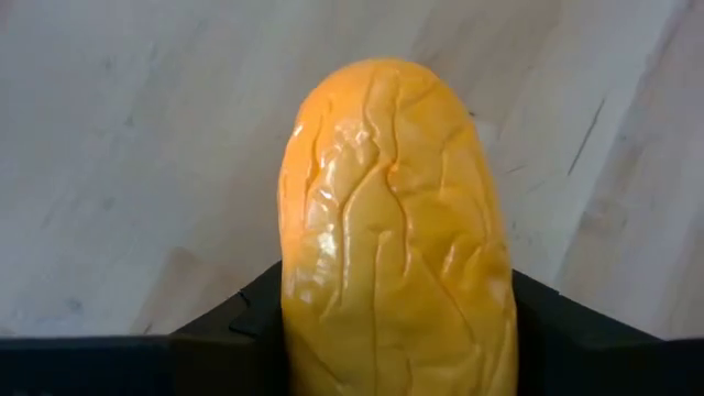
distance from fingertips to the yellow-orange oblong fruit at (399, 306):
4.4 centimeters
